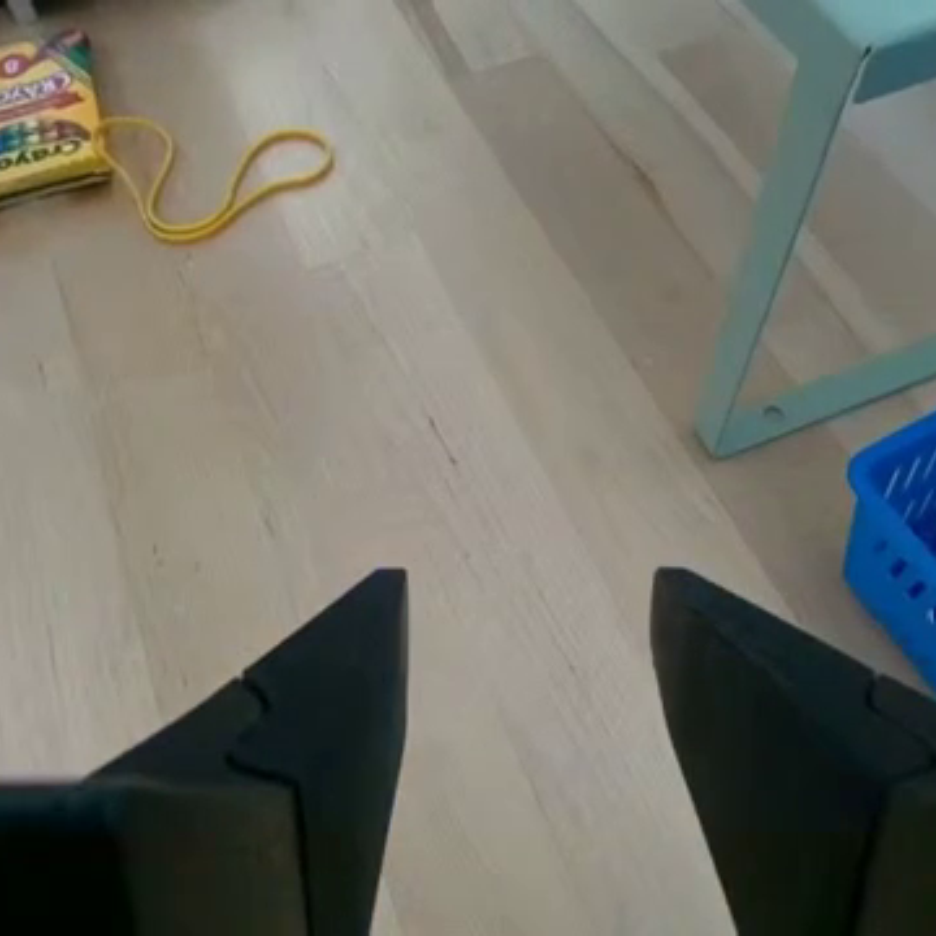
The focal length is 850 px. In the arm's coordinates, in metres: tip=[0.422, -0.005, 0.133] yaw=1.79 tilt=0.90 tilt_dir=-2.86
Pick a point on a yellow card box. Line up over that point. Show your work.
Yellow card box: pixel (11, 92)
Spot straight below the gripper: (543, 800)
Offset right in the picture ≈ -0.229 m
Offset up in the picture ≈ 0.305 m
Picture right, in the arm's axes = (cos(yaw), sin(yaw)) = (cos(1.79), sin(1.79)) = (-0.217, 0.976)
Picture up, in the arm's axes = (-sin(yaw), cos(yaw)) = (-0.976, -0.217)
Move = offset right * picture right + offset up * picture up = -0.229 * (-0.217, 0.976) + 0.305 * (-0.976, -0.217) = (-0.248, -0.290) m
Target = tip + move = (0.422, -0.005) + (-0.248, -0.290) = (0.174, -0.295) m
Distance to move = sqrt((-0.248)^2 + (-0.290)^2) = 0.382 m
Lined up to begin with (within 0.02 m)? 0.382 >= 0.02, so no
